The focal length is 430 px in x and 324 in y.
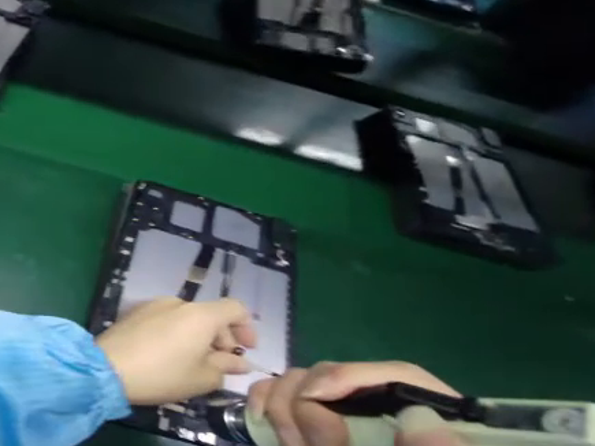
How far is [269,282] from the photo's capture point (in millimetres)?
417

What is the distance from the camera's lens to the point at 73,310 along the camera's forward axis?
31.2cm

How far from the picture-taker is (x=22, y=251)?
1.009 feet

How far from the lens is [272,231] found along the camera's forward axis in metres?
0.449

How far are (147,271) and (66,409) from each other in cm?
15.8

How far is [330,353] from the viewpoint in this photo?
0.460 metres

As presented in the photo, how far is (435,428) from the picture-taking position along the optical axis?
0.626 feet

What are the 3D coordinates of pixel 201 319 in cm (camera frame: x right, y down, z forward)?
(-4.5, 7.6, 28.1)

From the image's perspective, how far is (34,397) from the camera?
18.9 cm

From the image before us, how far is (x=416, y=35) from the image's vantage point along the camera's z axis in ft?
3.352

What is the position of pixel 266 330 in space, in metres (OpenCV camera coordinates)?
(-0.017, 0.108, 0.389)

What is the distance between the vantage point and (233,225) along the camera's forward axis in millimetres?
427

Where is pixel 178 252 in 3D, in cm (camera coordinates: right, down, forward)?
(-7.6, 3.3, 37.4)
